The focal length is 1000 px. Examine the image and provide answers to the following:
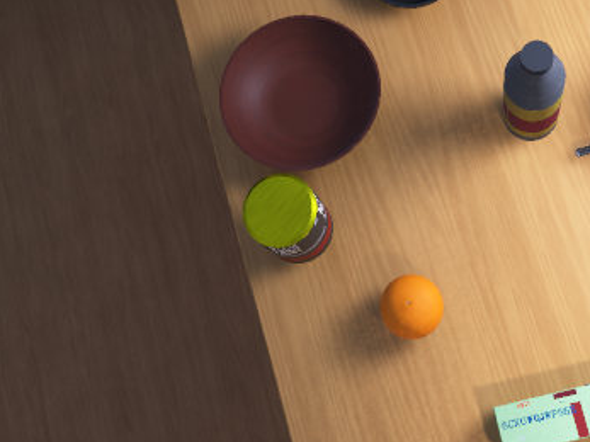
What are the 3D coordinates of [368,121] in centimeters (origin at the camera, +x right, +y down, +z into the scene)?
(7.8, -10.6, 105.1)

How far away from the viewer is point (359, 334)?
1047 millimetres

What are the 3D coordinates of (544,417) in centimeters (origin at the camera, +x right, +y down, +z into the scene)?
(23.9, 18.7, 95.9)

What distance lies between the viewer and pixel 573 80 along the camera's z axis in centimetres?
105.2

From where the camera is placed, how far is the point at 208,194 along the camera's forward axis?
1.757m

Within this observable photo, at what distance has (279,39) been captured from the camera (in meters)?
1.098

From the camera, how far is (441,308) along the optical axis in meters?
0.996

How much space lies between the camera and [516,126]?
101.6 centimetres

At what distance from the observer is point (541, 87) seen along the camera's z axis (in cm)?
90.6

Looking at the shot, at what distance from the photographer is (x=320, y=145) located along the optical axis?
1.085m

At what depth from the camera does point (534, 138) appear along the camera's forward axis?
40.95 inches
